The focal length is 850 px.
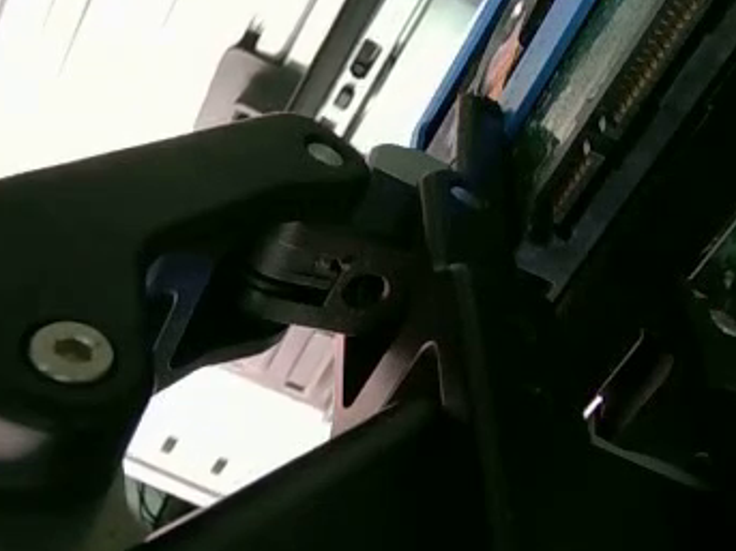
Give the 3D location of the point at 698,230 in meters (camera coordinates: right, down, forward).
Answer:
(0.047, -0.006, 0.116)

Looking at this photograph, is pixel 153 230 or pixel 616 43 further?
pixel 616 43

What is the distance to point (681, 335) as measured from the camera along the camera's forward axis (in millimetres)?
116

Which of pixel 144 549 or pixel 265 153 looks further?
pixel 265 153

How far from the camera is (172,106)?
1.638ft

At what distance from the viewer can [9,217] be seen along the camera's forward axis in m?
0.08

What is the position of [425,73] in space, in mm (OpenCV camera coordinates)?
(21, -72, 302)

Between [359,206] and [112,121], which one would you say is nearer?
[359,206]

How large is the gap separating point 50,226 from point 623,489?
0.06 meters

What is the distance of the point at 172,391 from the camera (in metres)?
0.62

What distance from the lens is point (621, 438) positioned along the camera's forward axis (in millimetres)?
117

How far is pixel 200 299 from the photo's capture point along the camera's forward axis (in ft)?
0.34

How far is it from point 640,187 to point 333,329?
0.05m

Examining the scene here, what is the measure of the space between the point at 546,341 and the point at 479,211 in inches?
1.11

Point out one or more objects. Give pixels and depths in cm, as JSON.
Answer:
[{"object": "disk", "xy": [657, 13], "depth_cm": 10.8}]

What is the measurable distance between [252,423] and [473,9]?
41.3 cm

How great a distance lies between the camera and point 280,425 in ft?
2.06

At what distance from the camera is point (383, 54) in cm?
29.2
